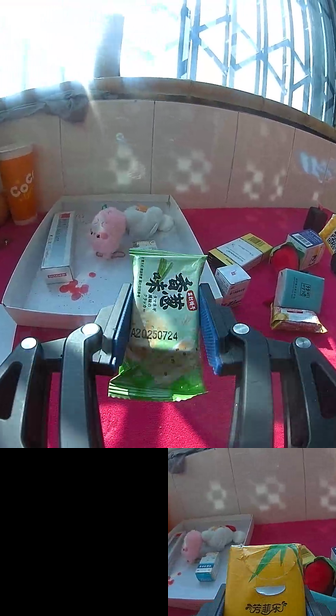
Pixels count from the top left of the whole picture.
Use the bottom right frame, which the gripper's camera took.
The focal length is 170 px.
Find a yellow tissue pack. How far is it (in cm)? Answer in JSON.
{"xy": [265, 589], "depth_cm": 9.7}
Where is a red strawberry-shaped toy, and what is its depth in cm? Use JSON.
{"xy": [319, 574], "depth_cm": 25.9}
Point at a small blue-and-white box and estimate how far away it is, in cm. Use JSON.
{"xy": [208, 571], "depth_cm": 32.0}
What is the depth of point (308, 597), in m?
0.097
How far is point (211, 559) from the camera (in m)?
0.350
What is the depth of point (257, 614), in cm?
9.0
